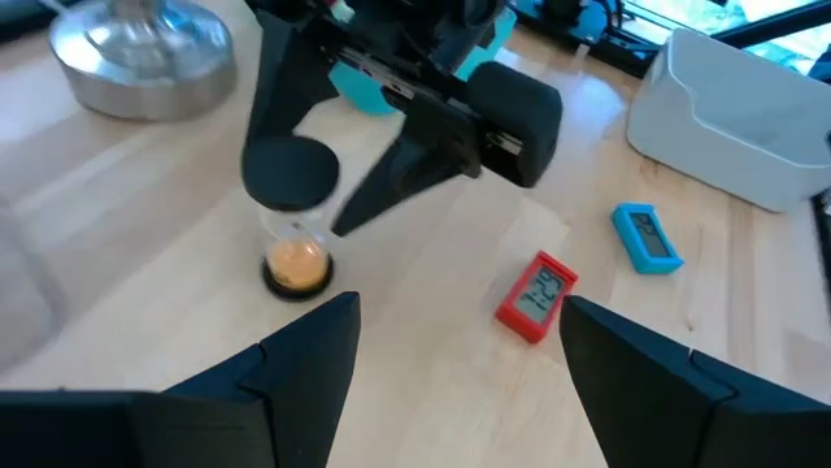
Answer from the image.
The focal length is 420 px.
[INFO] the teal timer at (653, 255) length estimate: 3 inches
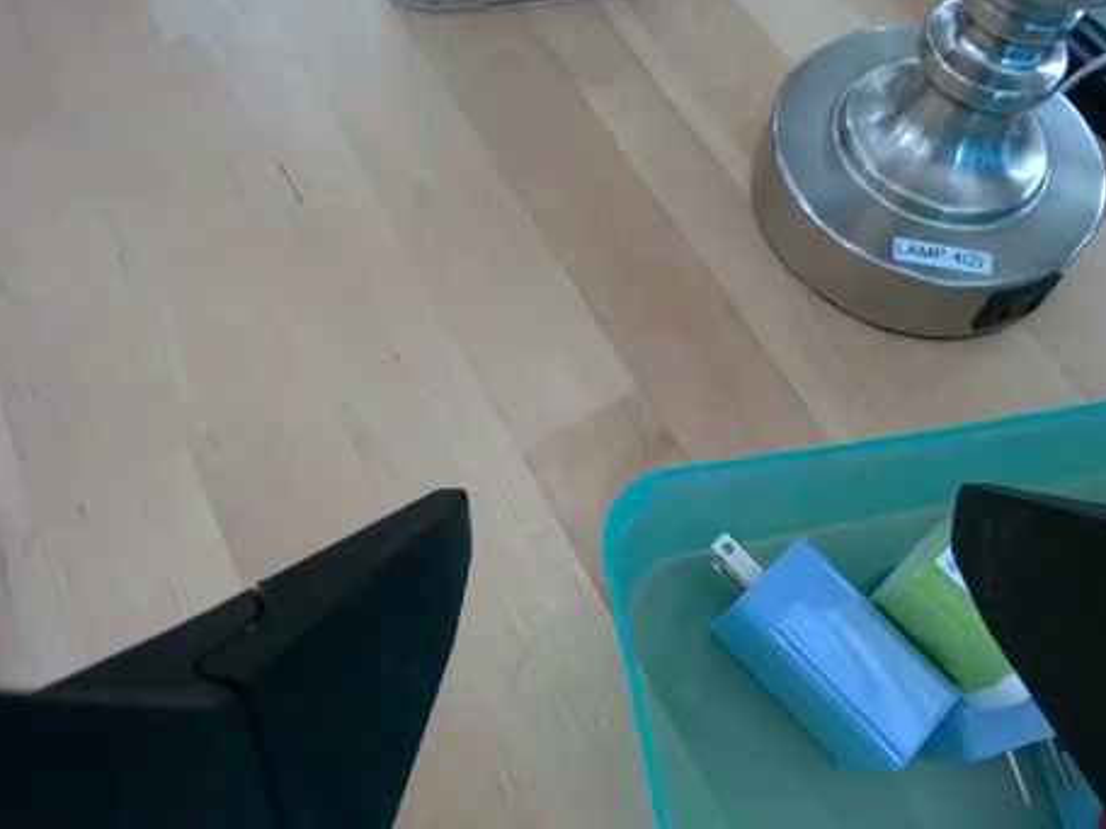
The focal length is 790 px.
[INFO] the blue plug block at (806, 633) length estimate: 2 inches
